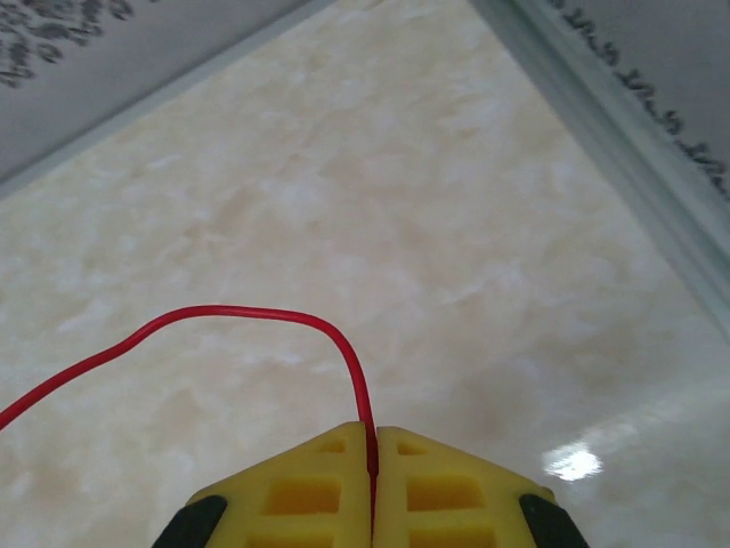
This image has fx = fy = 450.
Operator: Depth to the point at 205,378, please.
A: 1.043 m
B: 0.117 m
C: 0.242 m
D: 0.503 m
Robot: C
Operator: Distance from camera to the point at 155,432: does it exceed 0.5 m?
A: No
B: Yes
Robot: A
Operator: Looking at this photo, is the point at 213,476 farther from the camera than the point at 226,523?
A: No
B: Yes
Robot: B
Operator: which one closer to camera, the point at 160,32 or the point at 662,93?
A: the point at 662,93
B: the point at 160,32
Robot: A
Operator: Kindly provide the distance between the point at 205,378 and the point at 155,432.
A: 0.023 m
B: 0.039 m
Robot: B
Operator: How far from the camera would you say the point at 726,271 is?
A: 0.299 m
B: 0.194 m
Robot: B
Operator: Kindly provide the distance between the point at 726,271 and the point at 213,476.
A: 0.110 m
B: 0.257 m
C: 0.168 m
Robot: B
